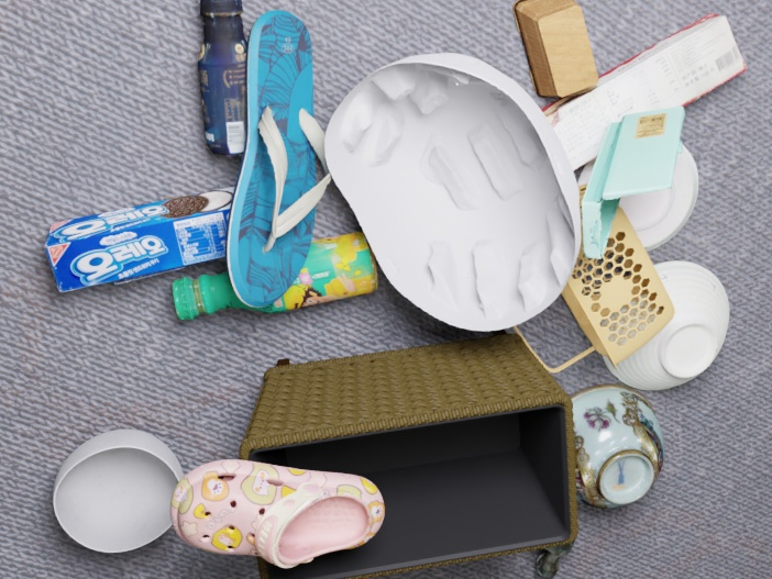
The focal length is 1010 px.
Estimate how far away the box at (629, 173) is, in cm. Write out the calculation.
Edges: (652, 111), (601, 259)
Actual size: about 15.9 cm
Size in the image = sqrt((652 - 601)^2 + (259 - 111)^2) = 157 px
Distance from the camera = focal length * actual size / size in the image = 1010 * 15.9 / 157 = 102.3 cm
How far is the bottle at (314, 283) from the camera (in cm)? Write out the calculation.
Edges: (173, 303), (374, 259)
Actual size: about 21.8 cm
Size in the image = sqrt((374 - 173)^2 + (303 - 259)^2) = 206 px
Distance from the camera = focal length * actual size / size in the image = 1010 * 21.8 / 206 = 106.9 cm
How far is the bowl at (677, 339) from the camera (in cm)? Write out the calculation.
Edges: (704, 267), (640, 389)
Actual size: about 16.9 cm
Size in the image = sqrt((704 - 640)^2 + (389 - 267)^2) = 138 px
Distance from the camera = focal length * actual size / size in the image = 1010 * 16.9 / 138 = 123.7 cm
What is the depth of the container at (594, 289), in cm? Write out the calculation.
Edges: (649, 257), (549, 372)
Actual size: about 17.2 cm
Size in the image = sqrt((649 - 549)^2 + (372 - 257)^2) = 152 px
Distance from the camera = focal length * actual size / size in the image = 1010 * 17.2 / 152 = 114.3 cm
